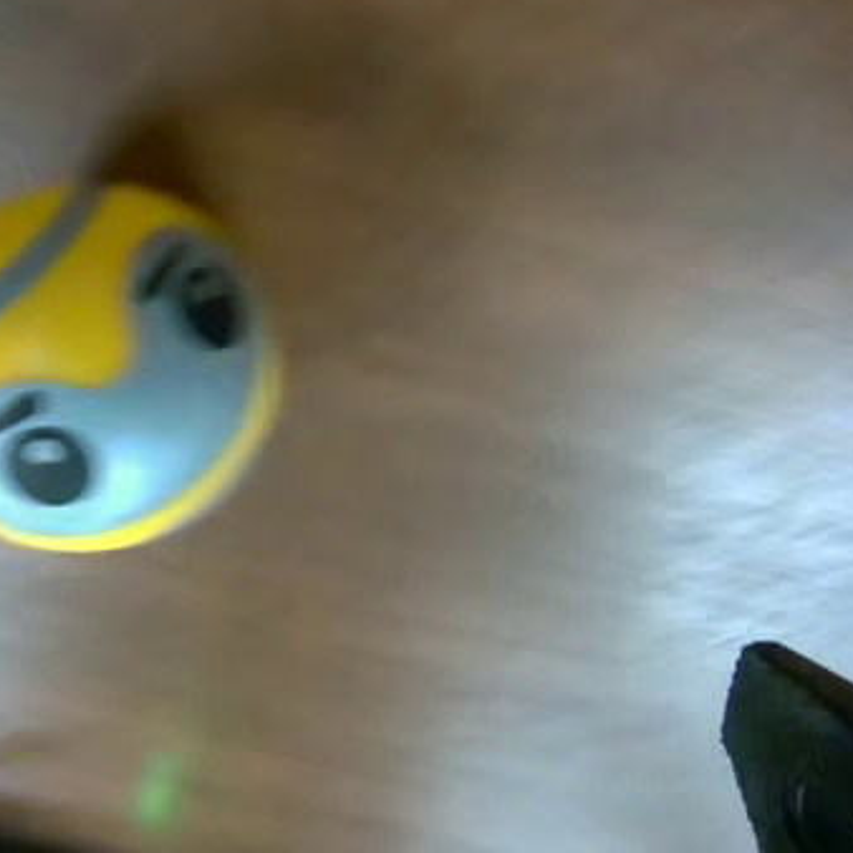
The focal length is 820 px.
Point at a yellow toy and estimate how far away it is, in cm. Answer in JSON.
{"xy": [82, 352], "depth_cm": 10.1}
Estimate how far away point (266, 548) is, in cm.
18.8
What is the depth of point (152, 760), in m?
0.235
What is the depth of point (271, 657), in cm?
20.7
